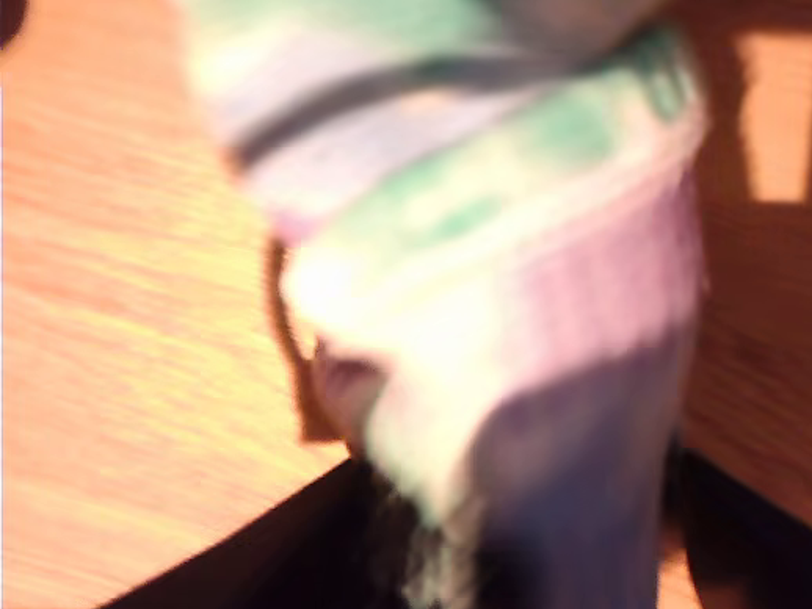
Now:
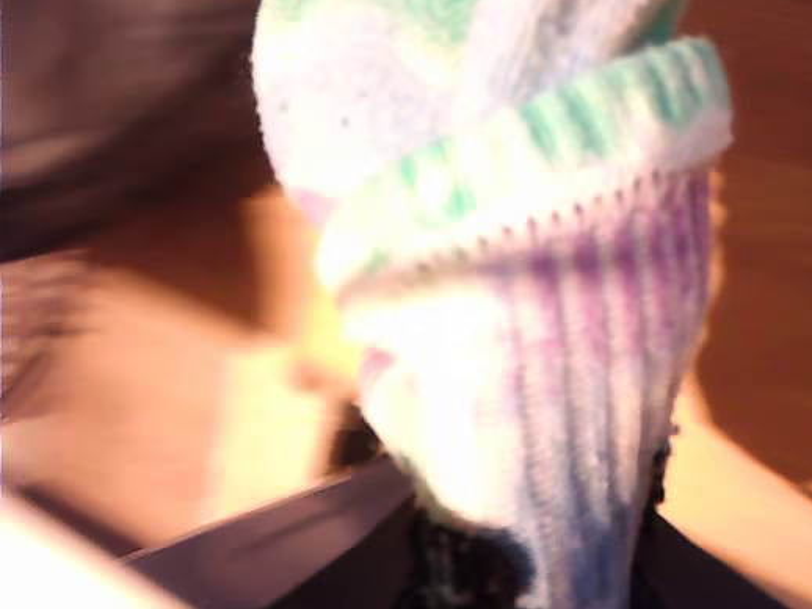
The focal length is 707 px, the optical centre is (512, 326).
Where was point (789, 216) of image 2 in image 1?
hidden
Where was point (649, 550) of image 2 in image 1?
on the gripper
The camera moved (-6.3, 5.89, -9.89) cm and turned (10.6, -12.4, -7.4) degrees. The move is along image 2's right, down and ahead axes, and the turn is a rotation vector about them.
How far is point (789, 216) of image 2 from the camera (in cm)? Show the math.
Match in image 1: hidden, so can't triangulate
Estimated depth ≈ 22.8 cm
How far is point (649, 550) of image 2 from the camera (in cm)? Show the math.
Match in image 1: it moves with the camera, so can't triangulate
Estimated depth ≈ 9.2 cm
